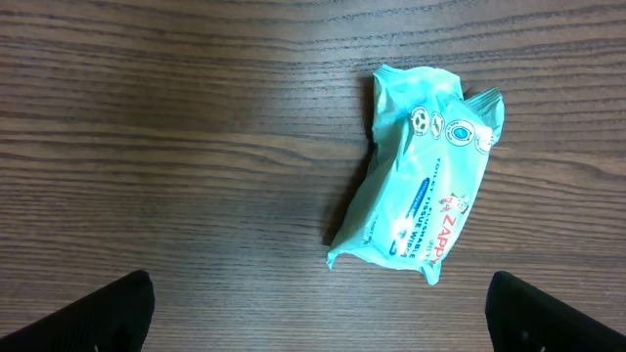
Estimate the camera's range to the surface at <151, 110>. [inches]

6.9 inches

Less than 3 inches between the lens and the surface at <12, 136>?

no

What depth does the camera see the surface at <200, 256> at (inches)?

8.1 inches

What distance is the surface at <289, 238> from the camera at (inches)?

8.1 inches

Between the surface at <200, 256> and the surface at <423, 227>, how far is it (inches)?

5.5 inches

So how far is the surface at <489, 40> from the surface at <289, 238> (inches)?

6.6 inches

From where this photo was taken, how far away is the surface at <489, 40> (inches)?

7.1 inches

How far is the surface at <423, 227> from me, looking through this camera (inches)?

7.0 inches

